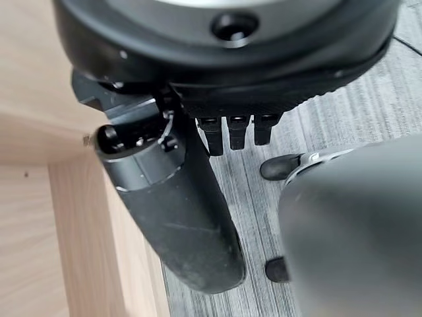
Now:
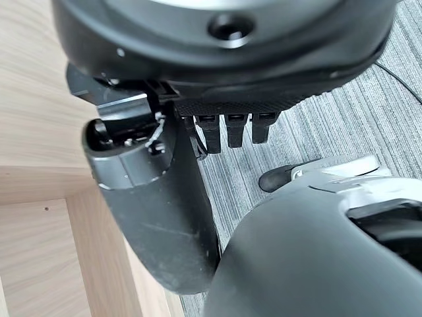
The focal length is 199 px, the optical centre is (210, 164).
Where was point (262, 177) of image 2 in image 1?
[263, 164]
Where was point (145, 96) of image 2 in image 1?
moved
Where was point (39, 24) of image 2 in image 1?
out of view
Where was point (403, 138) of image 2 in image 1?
[408, 138]
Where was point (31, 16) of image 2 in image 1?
out of view
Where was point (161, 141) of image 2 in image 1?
moved
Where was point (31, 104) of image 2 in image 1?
[27, 30]
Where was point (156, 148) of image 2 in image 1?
moved
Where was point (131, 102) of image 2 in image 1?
moved
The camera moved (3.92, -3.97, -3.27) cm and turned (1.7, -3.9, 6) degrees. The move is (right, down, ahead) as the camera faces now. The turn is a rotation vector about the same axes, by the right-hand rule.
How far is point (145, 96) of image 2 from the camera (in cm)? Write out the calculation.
In image 1: it moved, so can't triangulate
Estimated depth ≈ 5.7 cm
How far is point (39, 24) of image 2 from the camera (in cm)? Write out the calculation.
In image 1: out of view, so can't triangulate
Estimated depth ≈ 19.8 cm
